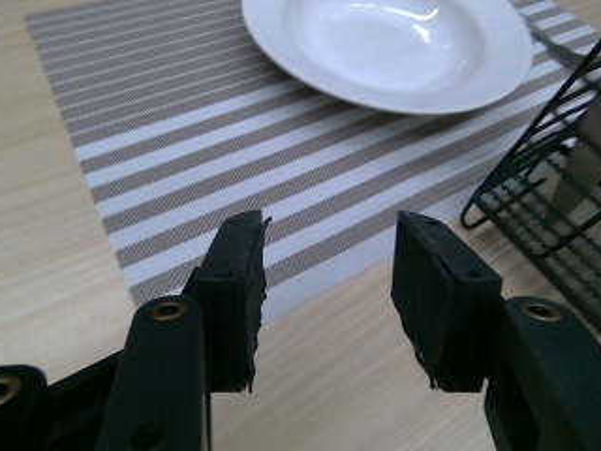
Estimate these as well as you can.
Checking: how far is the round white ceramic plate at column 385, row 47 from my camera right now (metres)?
The round white ceramic plate at column 385, row 47 sits about 0.318 metres away.
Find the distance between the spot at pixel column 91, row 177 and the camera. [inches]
Its depth is about 9.2 inches.
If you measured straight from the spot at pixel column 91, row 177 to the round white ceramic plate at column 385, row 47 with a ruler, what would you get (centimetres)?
23.4 centimetres or so.
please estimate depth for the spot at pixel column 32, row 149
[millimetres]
The camera is 240 millimetres from the spot at pixel column 32, row 149.
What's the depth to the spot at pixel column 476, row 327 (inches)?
Somewhere near 3.0 inches.
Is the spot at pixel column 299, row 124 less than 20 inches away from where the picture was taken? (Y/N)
Y
